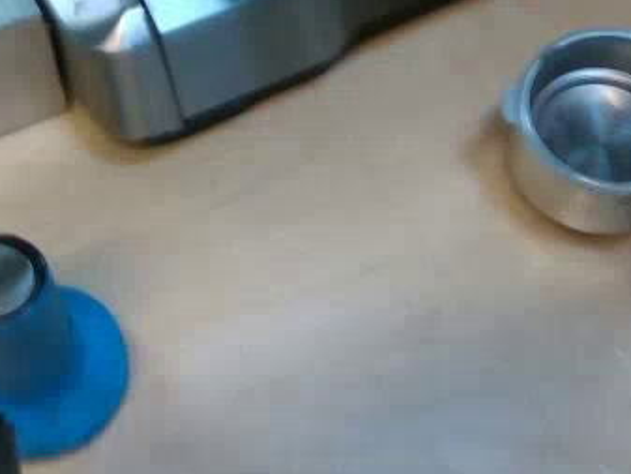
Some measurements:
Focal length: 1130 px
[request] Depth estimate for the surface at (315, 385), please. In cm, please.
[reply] 34.0 cm or so.
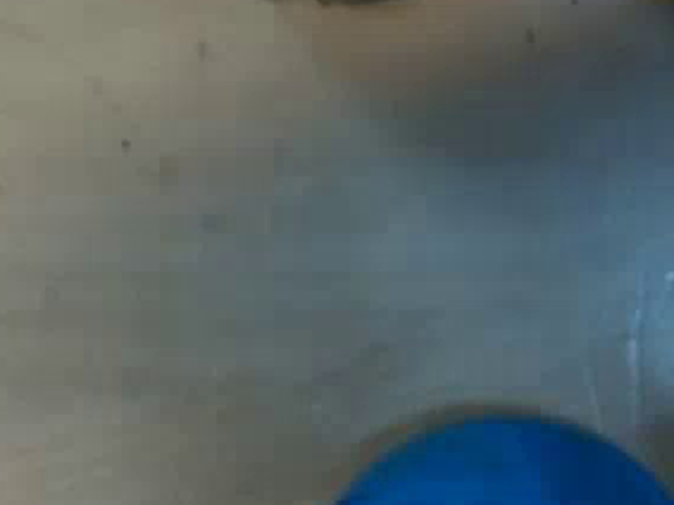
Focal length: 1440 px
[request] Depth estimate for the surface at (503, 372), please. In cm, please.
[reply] 18.3 cm or so.
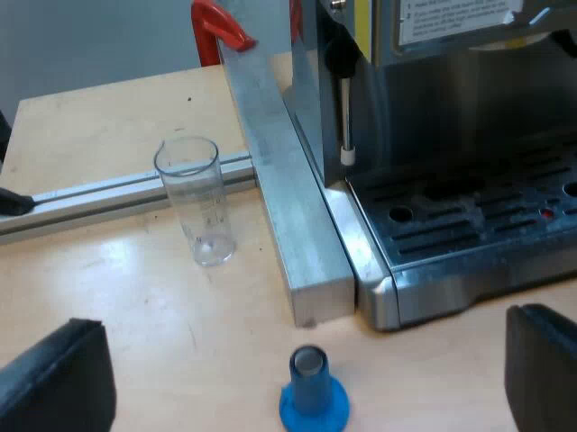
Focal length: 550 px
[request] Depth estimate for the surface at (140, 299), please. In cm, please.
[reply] 49.1 cm or so.
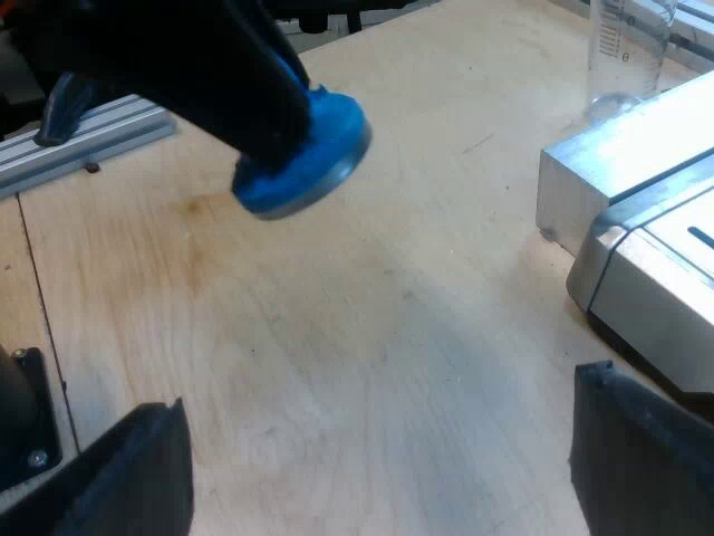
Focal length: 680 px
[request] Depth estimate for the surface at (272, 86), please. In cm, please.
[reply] 19.1 cm or so.
